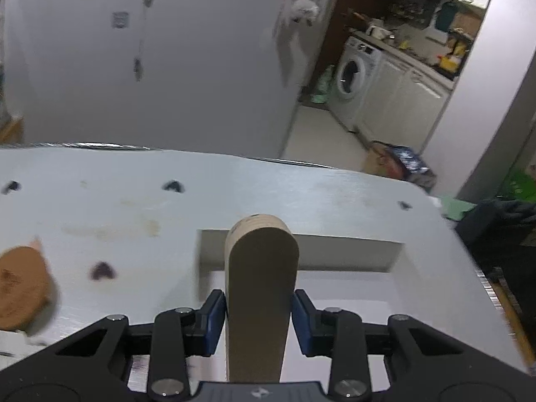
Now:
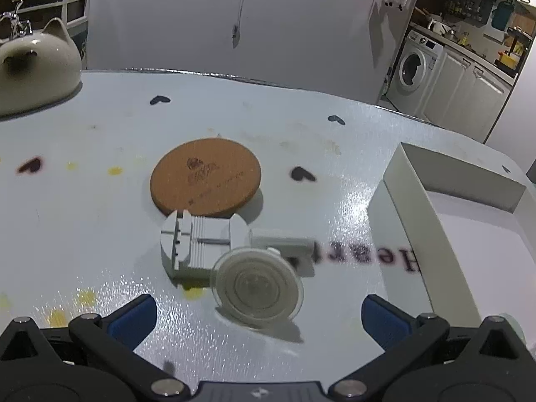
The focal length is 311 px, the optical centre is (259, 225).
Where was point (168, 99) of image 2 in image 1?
[19, 185]
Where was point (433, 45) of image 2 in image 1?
[371, 51]
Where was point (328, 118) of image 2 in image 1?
[165, 187]
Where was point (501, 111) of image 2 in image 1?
[439, 116]
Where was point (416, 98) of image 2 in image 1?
[354, 106]
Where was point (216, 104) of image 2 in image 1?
[57, 187]
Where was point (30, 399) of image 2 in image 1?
on the gripper
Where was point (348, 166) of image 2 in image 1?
[160, 252]
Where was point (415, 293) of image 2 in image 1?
out of view
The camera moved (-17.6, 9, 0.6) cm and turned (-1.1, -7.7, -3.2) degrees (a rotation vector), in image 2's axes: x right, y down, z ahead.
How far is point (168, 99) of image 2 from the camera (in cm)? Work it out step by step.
Same point in image 1: (19, 185)
Lens distortion: too large to triangulate
Estimated depth ≈ 39.5 cm
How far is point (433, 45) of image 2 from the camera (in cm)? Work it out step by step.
Same point in image 1: (371, 51)
Lens distortion: too large to triangulate
Estimated depth ≈ 206.8 cm
